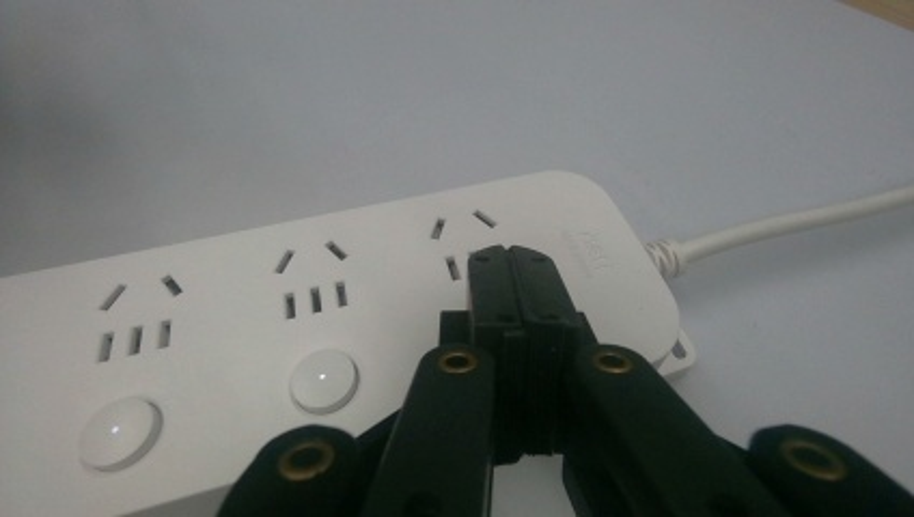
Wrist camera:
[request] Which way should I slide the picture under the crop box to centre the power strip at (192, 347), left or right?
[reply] Right.
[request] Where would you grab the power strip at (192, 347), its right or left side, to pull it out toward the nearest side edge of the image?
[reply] Left.
